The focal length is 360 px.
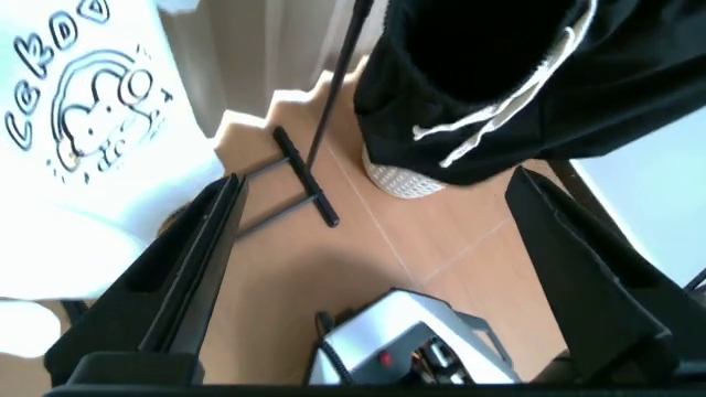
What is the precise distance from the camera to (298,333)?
1135mm

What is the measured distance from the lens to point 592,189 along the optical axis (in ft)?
4.789

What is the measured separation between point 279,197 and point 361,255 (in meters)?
0.348

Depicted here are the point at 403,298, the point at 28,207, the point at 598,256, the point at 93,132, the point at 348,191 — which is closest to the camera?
the point at 598,256

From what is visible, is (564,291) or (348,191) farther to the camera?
(348,191)

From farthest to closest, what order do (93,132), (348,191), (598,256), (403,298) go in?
(348,191), (403,298), (93,132), (598,256)

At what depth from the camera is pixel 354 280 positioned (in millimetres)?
1233

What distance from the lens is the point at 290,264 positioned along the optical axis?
1.204m

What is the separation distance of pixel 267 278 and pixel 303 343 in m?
0.236

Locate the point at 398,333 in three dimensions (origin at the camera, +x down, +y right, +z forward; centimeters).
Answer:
(36.8, 12.8, 97.1)

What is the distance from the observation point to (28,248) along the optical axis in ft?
1.110

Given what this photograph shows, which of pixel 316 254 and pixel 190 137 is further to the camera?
pixel 316 254

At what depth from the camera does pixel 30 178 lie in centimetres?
33.7

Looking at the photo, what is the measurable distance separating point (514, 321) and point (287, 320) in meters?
0.817

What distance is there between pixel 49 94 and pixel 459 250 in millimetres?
1268

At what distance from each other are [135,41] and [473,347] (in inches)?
39.01

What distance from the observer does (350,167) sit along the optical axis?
1.369m

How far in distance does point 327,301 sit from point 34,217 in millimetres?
935

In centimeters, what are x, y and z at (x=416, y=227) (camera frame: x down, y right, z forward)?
(11.1, 24.3, 134.8)

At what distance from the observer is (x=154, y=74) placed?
469 millimetres

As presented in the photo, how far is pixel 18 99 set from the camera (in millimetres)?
311

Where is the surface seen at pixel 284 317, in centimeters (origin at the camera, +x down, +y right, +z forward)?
(38.0, -21.5, 114.4)
